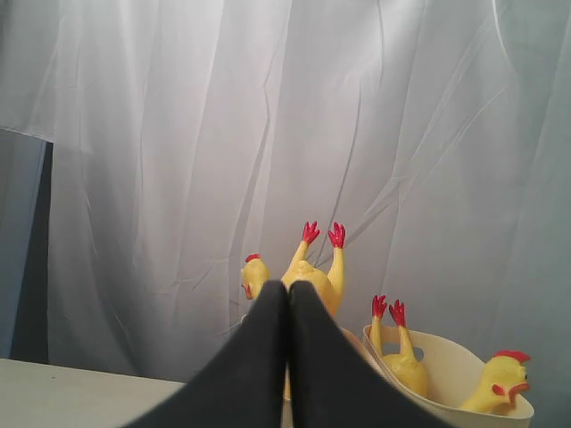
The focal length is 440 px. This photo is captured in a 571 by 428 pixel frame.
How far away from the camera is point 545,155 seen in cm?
88.6

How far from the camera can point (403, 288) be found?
891mm

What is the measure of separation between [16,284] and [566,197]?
1.195 metres

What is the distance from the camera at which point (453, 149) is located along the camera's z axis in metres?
0.870

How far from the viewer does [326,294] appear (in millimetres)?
575

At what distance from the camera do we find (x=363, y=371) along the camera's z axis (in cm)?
7.5

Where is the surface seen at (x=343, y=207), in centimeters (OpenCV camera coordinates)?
(11.7, 2.6, 86.0)

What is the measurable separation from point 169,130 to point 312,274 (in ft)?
1.332

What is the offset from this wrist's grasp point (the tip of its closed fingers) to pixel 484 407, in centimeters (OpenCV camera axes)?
(26.0, 24.8, 46.2)

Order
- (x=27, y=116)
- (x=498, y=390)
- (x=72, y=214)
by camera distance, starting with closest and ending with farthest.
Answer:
(x=498, y=390) < (x=27, y=116) < (x=72, y=214)

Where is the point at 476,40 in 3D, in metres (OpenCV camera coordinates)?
(0.370, -0.295, 0.851)

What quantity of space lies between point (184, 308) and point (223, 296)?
0.083m

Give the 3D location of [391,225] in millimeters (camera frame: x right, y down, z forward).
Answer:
(213, 62, 874)

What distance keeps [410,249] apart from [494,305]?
21.5 centimetres

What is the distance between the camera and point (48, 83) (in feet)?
2.705

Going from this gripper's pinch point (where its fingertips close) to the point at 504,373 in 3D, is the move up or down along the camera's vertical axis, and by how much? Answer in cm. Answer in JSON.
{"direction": "down", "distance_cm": 20.8}

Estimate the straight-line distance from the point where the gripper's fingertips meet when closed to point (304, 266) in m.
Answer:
0.468

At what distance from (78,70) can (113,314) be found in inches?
19.38

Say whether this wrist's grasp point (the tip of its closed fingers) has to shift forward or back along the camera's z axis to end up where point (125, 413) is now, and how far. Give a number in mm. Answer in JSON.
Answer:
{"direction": "forward", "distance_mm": 479}

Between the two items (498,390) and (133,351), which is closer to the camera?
(498,390)

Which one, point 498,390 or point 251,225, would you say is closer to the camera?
point 498,390

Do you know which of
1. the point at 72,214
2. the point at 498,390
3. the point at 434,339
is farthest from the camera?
the point at 72,214

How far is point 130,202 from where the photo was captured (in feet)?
2.805

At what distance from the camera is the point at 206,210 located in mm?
838

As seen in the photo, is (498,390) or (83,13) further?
(83,13)

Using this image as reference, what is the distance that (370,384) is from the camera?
70 mm

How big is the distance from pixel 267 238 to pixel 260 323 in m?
0.762
